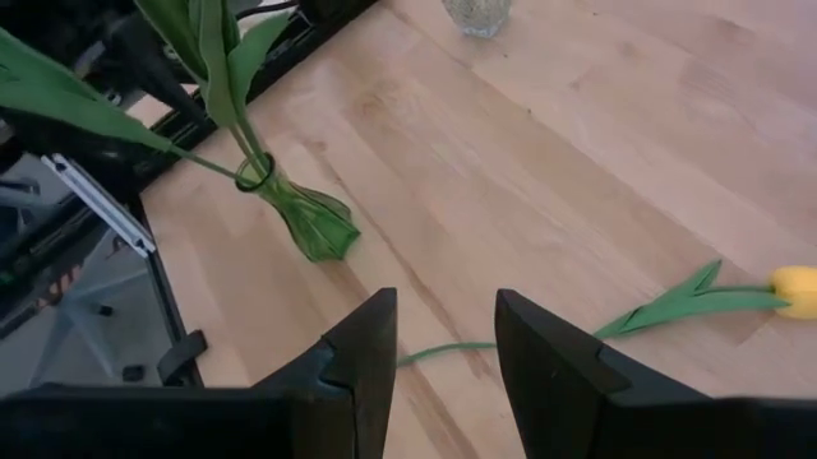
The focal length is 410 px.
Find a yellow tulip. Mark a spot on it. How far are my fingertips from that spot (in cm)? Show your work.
Where the fingertips would meet: at (449, 301), depth: about 10.9 cm
Yellow tulip: at (793, 278), depth: about 26.6 cm
Forward = object depth - fingertip depth = 26.6 - 10.9 = 15.7 cm
Right of the fingertips: about 23.9 cm
Down from the fingertips: about 1.2 cm
Total distance = sqrt(forward^2 + right^2 + down^2) = sqrt(15.7^2 + 23.9^2 + 1.2^2) = 28.6 cm
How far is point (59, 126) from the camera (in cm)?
46.9
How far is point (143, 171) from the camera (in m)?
0.554
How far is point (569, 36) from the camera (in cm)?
43.7
